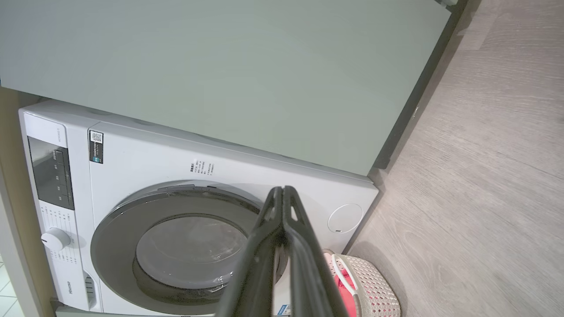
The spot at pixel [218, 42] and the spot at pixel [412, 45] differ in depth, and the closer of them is the spot at pixel [218, 42].
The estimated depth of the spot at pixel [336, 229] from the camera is 669 mm.
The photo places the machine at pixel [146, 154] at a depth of 448 mm.
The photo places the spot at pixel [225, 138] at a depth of 480 mm.
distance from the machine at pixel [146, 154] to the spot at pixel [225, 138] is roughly 167 mm
